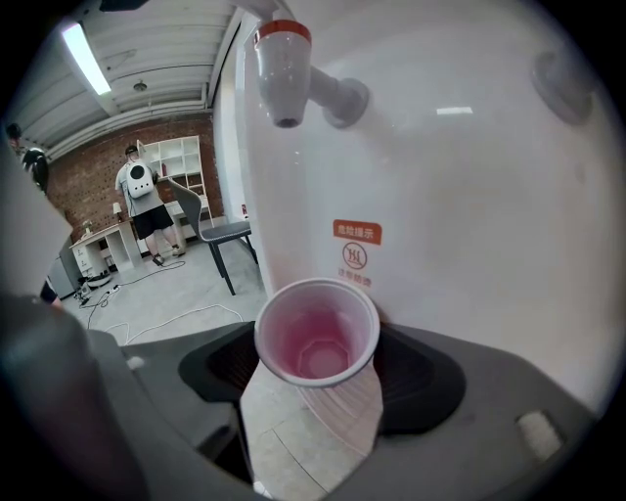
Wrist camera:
Along the camera's viewing axis, the spot at pixel 187,163 is 1.97 m out.
The camera is separated from the spot at pixel 211,263 by 1.48 m.
Seen from the camera, the spot at pixel 277,385 lies at a depth of 0.43 m.
The spot at pixel 307,357 sits 0.10 m from the camera.
